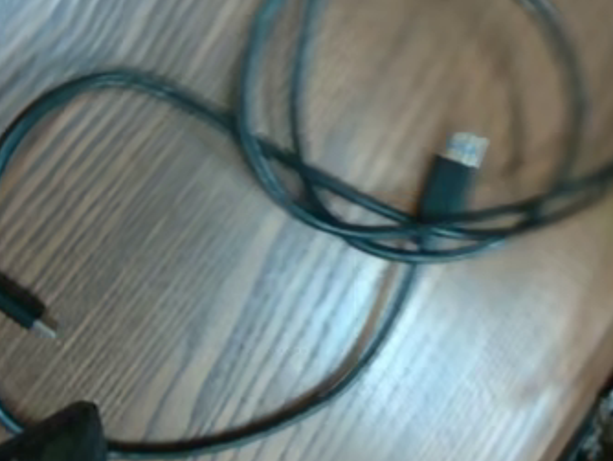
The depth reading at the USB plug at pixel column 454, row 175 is 24.0 cm.
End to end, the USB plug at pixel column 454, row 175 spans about 3.6 cm.
